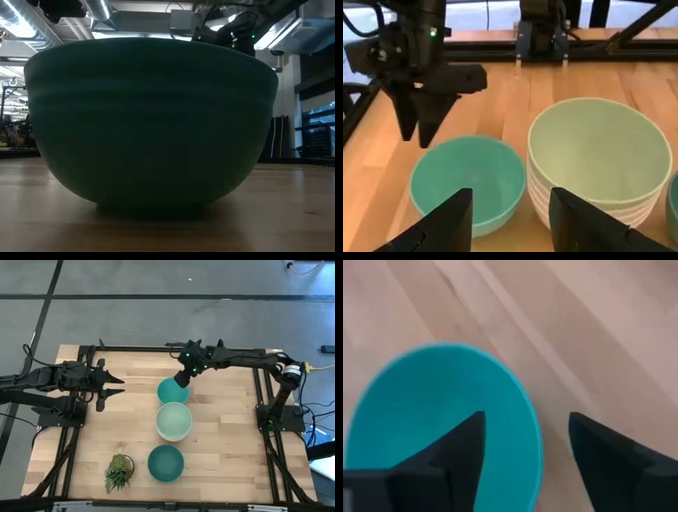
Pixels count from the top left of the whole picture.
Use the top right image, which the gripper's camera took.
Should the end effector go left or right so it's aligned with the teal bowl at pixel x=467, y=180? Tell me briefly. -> Left!
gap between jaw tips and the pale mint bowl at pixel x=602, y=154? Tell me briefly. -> Estimated at 33.0 centimeters.
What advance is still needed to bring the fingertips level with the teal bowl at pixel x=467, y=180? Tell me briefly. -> 29.9 centimeters or so.
